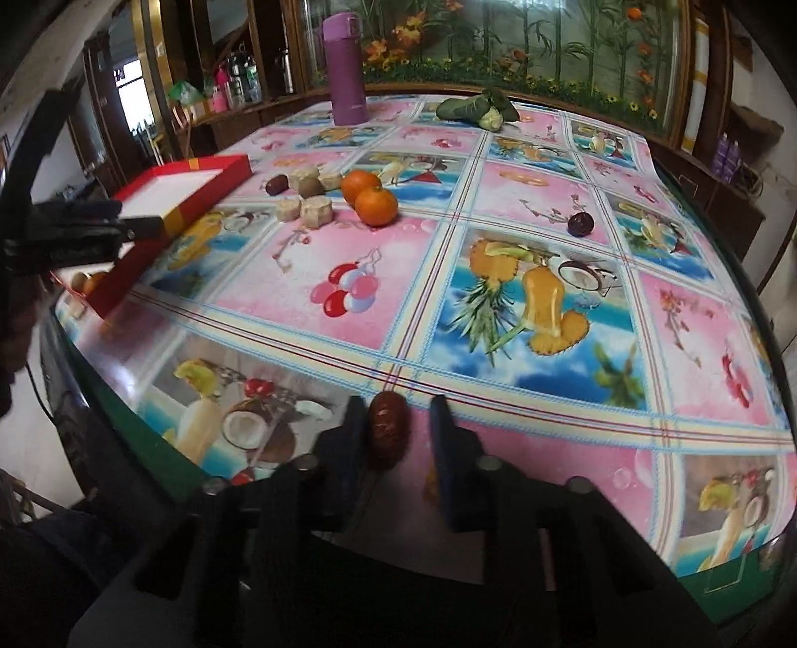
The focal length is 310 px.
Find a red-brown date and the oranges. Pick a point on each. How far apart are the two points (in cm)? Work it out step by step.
Red-brown date: at (388, 431), depth: about 11.1 cm
Oranges: at (377, 206), depth: about 20.9 cm
Gap in the image plane: about 12.8 cm
Depth gap = 20.9 - 11.1 = 9.8 cm
Total distance = sqrt(gap in the image plane^2 + depth gap^2) = sqrt(12.8^2 + 9.8^2) = 16.1 cm
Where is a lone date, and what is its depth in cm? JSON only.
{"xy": [580, 224], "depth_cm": 20.3}
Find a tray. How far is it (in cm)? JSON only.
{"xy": [199, 191], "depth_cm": 26.3}
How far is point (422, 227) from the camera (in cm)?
22.1
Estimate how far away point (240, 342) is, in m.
0.159
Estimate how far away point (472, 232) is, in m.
0.215
